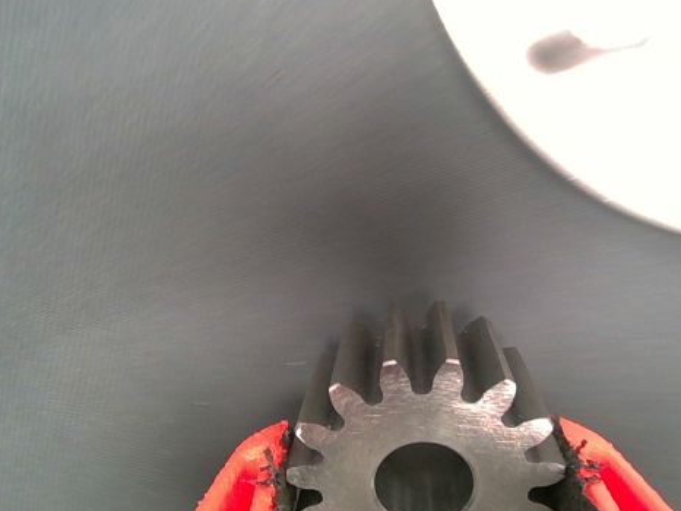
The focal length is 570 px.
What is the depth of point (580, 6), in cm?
8.7
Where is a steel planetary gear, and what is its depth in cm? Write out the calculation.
Pixel: (424, 428)
Opposite edges: (291, 482), (550, 419)
Size in pixels = √((550 − 291)² + (482 − 419)²) = 267 px
Actual size ≈ 3.8 cm
Distance from the camera = focal length × actual size ÷ size in pixels = 570 × 3.8 ÷ 267 = 8.1 cm
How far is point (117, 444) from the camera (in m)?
0.12
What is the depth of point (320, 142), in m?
0.10
